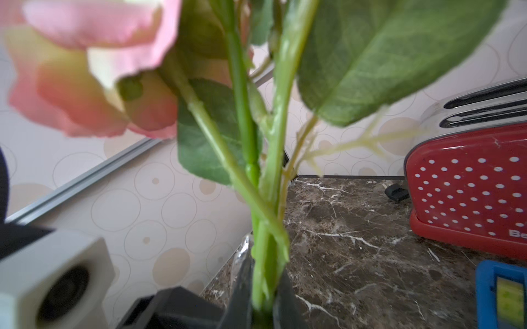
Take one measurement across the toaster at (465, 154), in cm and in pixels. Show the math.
Physical size ≈ 23.6 cm
Edges: (465, 92), (465, 246)
Apparent size = 246 - 92 = 154 px
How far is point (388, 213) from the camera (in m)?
0.435
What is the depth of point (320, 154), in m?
0.691
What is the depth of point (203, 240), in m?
0.626
